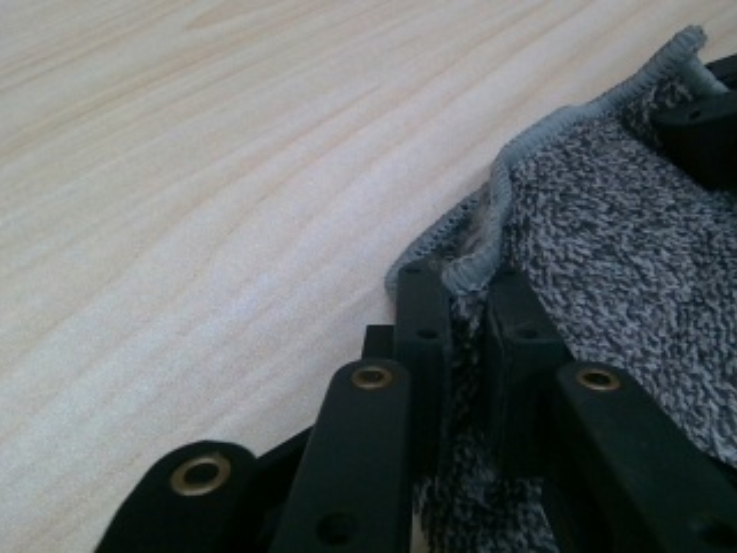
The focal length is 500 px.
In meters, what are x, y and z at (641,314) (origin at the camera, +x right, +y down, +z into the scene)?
(0.053, 0.007, 0.093)

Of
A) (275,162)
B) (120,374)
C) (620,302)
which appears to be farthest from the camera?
(275,162)

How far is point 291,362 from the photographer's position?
114 mm

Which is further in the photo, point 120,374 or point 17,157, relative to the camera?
point 17,157

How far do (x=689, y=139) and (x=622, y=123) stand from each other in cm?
2.4

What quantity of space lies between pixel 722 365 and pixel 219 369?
103mm

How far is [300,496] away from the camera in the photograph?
5.2 centimetres

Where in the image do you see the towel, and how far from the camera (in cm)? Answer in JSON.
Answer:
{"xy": [666, 277], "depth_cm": 9.5}

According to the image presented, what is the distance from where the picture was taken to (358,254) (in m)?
0.125

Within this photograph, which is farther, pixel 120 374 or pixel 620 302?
pixel 120 374

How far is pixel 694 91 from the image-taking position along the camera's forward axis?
10.0cm

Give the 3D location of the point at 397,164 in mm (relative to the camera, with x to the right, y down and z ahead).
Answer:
(8, -30, 136)

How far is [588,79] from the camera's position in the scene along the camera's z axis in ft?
0.483

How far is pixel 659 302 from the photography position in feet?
0.307

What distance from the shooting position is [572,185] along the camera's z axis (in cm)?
10.7

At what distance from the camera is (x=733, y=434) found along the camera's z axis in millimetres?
83

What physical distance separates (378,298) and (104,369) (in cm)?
6.2
